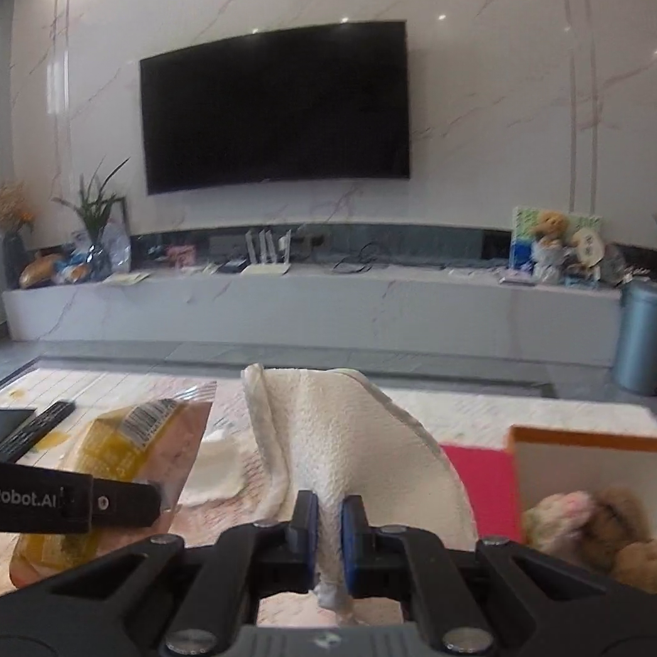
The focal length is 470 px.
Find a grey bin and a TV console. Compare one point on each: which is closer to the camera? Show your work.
Grey bin: pixel (647, 335), depth: about 143.1 cm
TV console: pixel (314, 304), depth: about 187.0 cm
Depths: 143.1 < 187.0
Closer: grey bin
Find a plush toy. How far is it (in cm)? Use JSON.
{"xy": [603, 530], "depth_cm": 34.2}
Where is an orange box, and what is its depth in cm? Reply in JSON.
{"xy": [634, 451], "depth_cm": 37.2}
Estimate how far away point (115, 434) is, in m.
0.18
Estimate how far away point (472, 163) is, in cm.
170.9
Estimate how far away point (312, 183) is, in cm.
188.4
